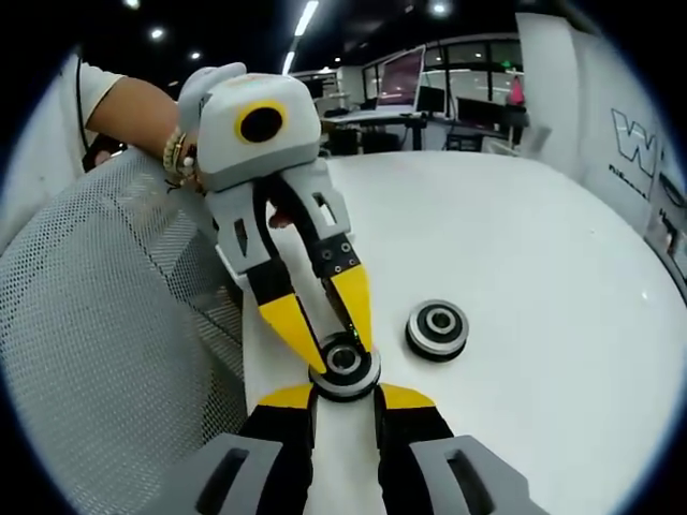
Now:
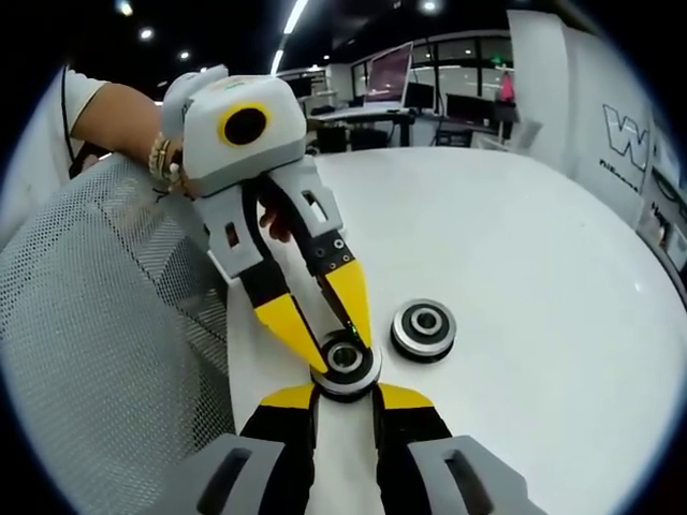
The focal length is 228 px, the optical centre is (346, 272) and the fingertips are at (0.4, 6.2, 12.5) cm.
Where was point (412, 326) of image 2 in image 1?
[427, 325]
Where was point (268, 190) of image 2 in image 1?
[280, 190]
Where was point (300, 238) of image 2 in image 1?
[307, 240]
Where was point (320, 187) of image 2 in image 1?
[330, 189]
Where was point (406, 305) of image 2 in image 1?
[421, 304]
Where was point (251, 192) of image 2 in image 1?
[263, 190]
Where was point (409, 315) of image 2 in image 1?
[424, 315]
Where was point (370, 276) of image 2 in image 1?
[375, 280]
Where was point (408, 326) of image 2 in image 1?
[423, 325]
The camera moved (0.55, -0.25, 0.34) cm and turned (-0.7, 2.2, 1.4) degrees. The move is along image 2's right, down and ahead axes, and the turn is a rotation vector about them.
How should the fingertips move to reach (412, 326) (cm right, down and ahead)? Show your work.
In image 1: (427, 325)
Lens distortion: small
Corrected for the turn = (427, 325) rotated by (0.7, -2.2, -1.4) degrees = (418, 320)
Disparity in x = 418 − 412 = 6 px, too small to triangulate
Estimated depth ≈ 13.2 cm
Right of the camera ≈ 4.0 cm
Down from the camera ≈ 3.3 cm
Offset = (right, down, depth) − fingertips = (4.0, 3.3, 13.2) − (0.4, 6.2, 12.5) = (3.6, -2.9, 0.7) cm
Would closing now pinch that exact spot? no
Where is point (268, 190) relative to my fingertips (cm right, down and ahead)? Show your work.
In image 1: (280, 190)
Lens distortion: small
Corrected for the turn = (280, 190) rotated by (0.7, -2.2, -1.4) degrees = (268, 188)
Disparity in y = 188 − 190 = -2 px, too small to triangulate
Estimated depth ≈ 13.4 cm
Right of the camera ≈ -5.0 cm
Down from the camera ≈ -5.3 cm
Offset = (right, down, depth) − fingertips = (-5.0, -5.3, 13.4) − (0.4, 6.2, 12.5) = (-5.4, -11.5, 0.9) cm
Would closing now pinch that exact spot? no
